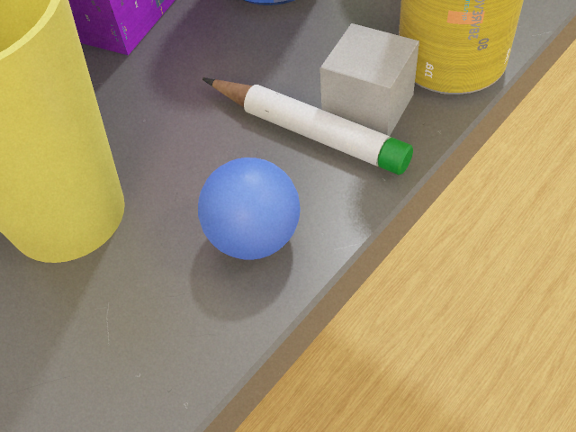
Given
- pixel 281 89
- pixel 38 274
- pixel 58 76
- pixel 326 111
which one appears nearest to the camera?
pixel 58 76

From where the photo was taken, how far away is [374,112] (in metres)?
0.285

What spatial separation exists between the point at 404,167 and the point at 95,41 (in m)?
0.182

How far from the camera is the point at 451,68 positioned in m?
0.292

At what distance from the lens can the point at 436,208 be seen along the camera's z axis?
106.5 centimetres

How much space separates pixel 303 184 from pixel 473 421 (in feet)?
2.243

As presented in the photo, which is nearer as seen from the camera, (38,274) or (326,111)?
(38,274)

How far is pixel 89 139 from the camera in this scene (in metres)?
0.233

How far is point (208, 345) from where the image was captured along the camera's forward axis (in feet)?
0.795

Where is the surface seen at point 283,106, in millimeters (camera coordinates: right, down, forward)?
(-2, -50, 295)

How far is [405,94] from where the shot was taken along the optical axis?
296 mm

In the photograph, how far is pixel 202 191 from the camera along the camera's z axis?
24.5 centimetres

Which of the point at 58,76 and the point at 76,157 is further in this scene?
the point at 76,157

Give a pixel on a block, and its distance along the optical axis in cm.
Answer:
[369,77], 27.3 cm

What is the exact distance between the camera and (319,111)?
291 millimetres

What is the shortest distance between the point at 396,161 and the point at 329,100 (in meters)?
0.044

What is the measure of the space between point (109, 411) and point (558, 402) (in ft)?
2.569

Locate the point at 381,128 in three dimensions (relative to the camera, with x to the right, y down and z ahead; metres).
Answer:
(0.042, -0.039, 0.290)
